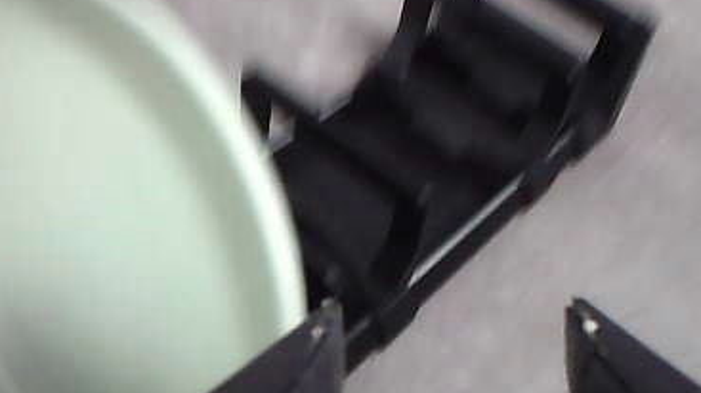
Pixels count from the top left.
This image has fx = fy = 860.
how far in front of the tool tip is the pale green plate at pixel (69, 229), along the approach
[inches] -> 5.8
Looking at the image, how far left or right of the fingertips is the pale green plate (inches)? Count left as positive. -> +5.0
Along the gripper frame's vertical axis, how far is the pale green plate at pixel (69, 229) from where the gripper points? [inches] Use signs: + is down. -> +2.1
